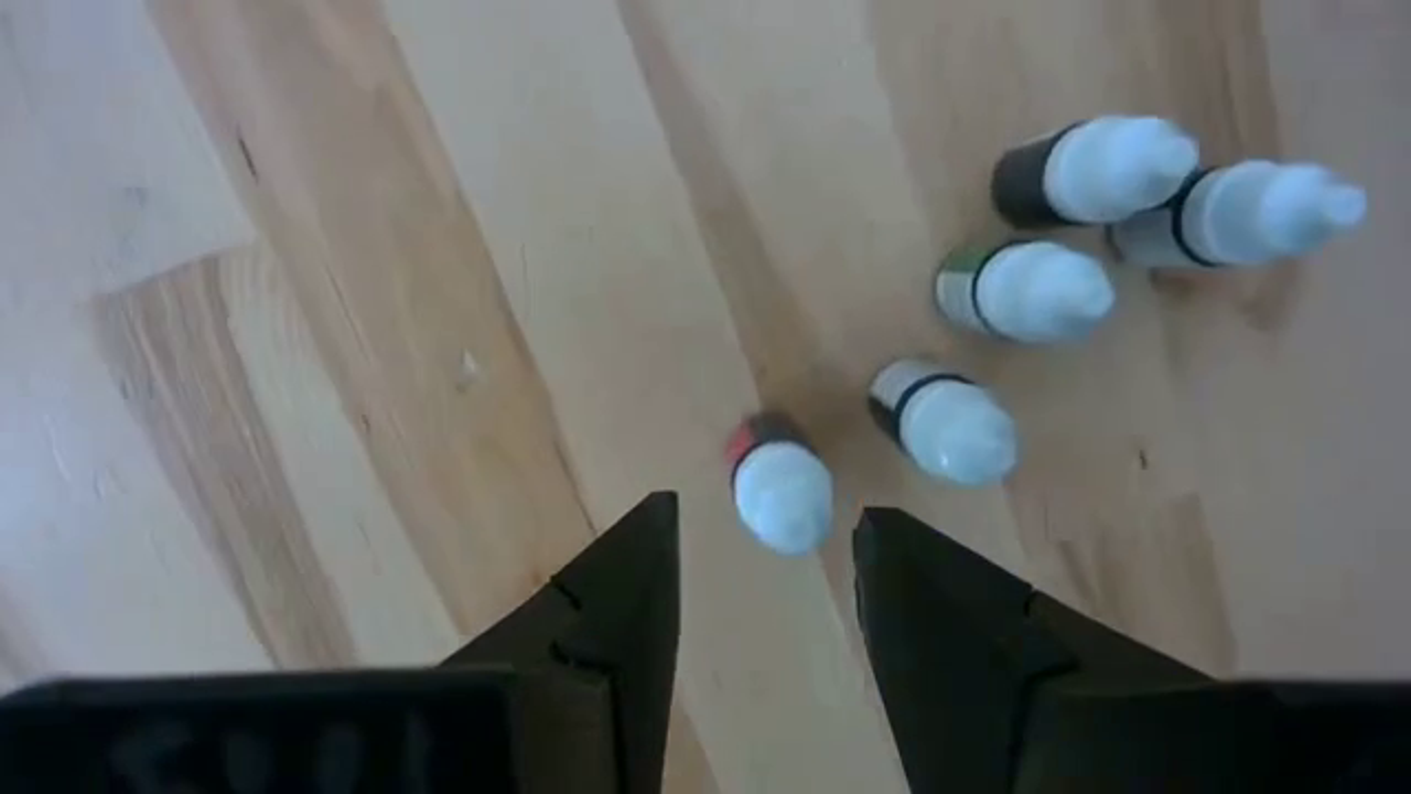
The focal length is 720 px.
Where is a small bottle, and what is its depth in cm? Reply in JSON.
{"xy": [1105, 168], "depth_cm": 11.4}
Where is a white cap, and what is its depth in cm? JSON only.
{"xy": [781, 475], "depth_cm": 12.2}
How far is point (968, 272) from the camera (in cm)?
13.7
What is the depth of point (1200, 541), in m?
0.170
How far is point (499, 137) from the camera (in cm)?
14.6
